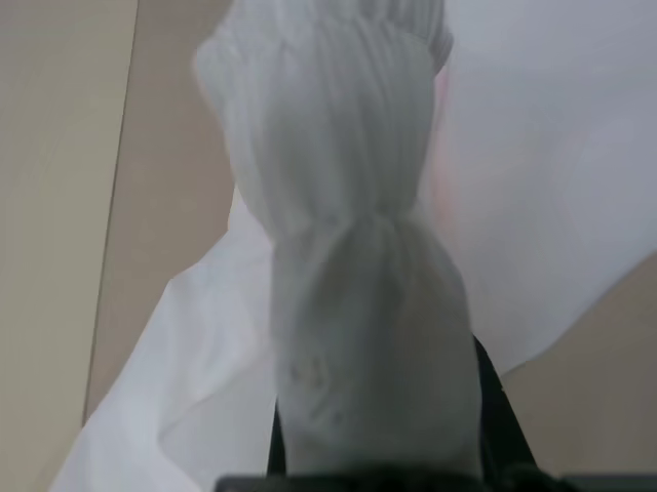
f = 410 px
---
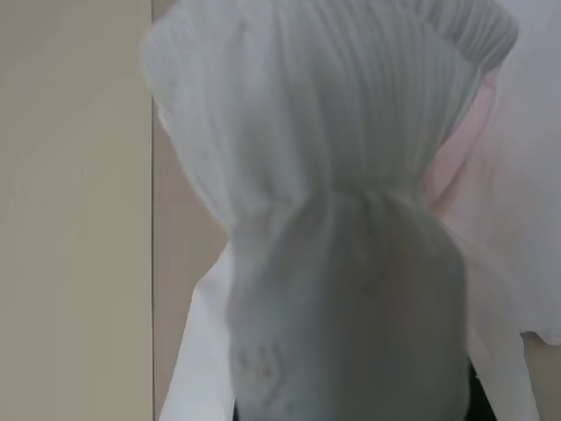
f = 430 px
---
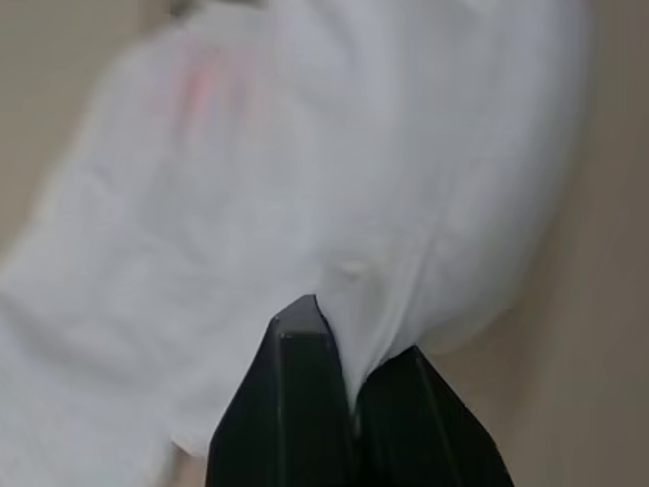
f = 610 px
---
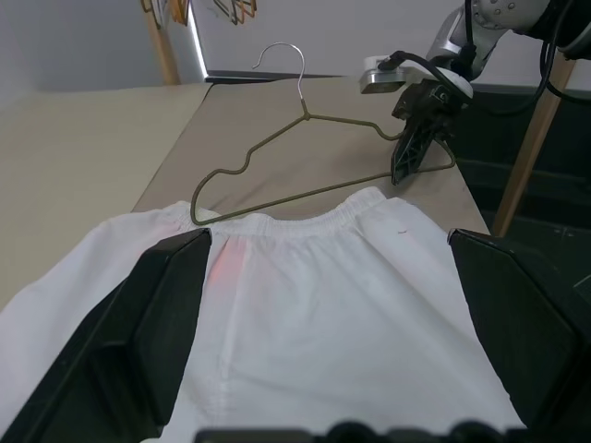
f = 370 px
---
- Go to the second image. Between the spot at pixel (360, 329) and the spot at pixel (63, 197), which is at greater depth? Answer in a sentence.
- The spot at pixel (63, 197) is deeper.
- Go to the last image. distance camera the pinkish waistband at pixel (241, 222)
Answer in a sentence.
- It's roughly 36.7 cm from the lens.
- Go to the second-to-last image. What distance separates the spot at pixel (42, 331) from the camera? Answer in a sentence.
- The camera is 35.4 cm from the spot at pixel (42, 331).
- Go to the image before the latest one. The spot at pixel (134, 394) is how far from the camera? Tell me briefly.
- Somewhere near 29.0 cm.
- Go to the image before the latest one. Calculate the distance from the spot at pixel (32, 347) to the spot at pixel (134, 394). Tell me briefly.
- Around 10.4 cm, point to point.
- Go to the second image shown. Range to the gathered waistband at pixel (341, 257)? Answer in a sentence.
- The gathered waistband at pixel (341, 257) sits about 8.4 cm away.
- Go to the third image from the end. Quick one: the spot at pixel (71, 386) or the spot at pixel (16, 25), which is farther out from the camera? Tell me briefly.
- The spot at pixel (16, 25), by depth.
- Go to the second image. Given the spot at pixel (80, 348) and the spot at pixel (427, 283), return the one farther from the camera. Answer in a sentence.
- The spot at pixel (80, 348), it's more distant.
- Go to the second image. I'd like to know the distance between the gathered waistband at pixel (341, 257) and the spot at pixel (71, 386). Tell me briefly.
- Estimated: 21.8 cm.
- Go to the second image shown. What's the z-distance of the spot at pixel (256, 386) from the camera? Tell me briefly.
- Maybe 7.1 cm.
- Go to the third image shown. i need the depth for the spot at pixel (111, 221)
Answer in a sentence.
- It's about 36.2 cm away.
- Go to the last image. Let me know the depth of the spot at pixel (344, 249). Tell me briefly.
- Somewhere near 33.1 cm.
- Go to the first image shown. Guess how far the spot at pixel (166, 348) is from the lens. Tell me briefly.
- Depth: 18.5 cm.
